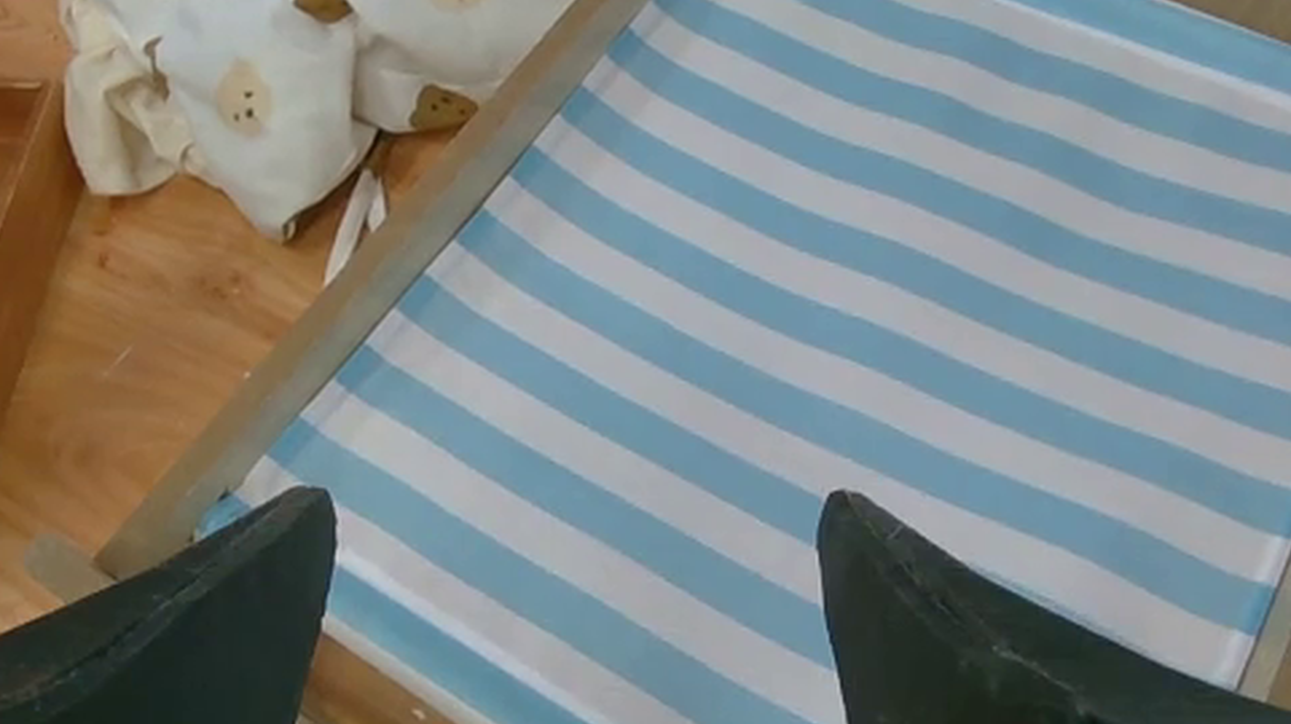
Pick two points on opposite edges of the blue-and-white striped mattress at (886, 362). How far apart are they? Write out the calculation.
Physical span ≈ 34.4 cm
Opposite edges: (569, 99), (1246, 661)
Apparent span = √((1246 - 569)² + (661 - 99)²) = 880 px
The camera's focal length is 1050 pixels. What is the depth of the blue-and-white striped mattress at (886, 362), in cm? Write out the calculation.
Distance from the camera = focal length · physical span / apparent span = 1050 · 34.4 / 880 = 41.0 cm
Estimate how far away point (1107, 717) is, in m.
0.071
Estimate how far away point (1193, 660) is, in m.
0.346
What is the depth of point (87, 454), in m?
0.510
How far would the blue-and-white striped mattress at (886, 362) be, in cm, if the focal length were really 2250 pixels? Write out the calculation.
Distance from the camera = focal length · physical span / apparent span = 2250 · 34.4 / 880 = 88.0 cm
